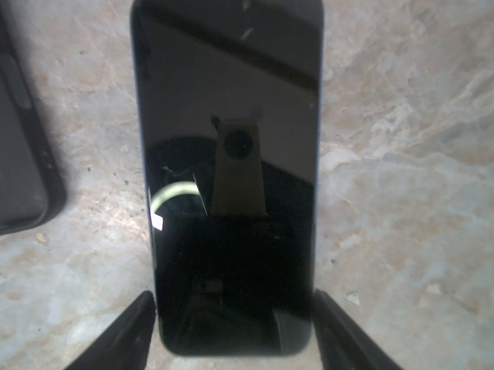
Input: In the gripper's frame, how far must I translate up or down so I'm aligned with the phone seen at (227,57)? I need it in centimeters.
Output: Move the gripper 9.2 cm up.
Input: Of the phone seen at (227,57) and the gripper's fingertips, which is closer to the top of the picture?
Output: The phone seen at (227,57) is nearer the top of the picture than the gripper's fingertips.
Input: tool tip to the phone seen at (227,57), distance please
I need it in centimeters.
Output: That's about 9.7 cm.
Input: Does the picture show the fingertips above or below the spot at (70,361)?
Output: The fingertips appear above the spot at (70,361) in the picture.
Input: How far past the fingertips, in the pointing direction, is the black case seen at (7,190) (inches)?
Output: Something like 0.8 in.
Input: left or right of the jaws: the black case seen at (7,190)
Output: Looks like left.
